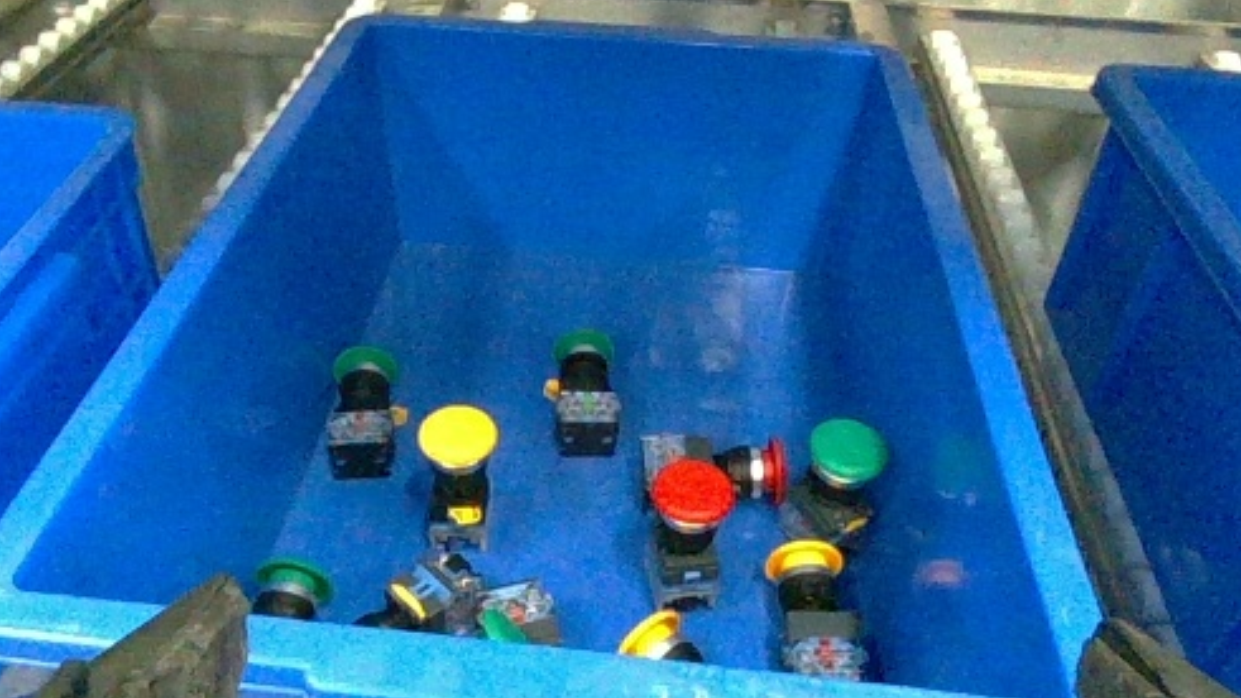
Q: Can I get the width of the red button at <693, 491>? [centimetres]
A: 4 centimetres
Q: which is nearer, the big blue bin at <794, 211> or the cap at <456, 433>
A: the cap
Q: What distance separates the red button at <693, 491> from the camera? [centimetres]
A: 50 centimetres
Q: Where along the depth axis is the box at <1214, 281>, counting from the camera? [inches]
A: 19 inches
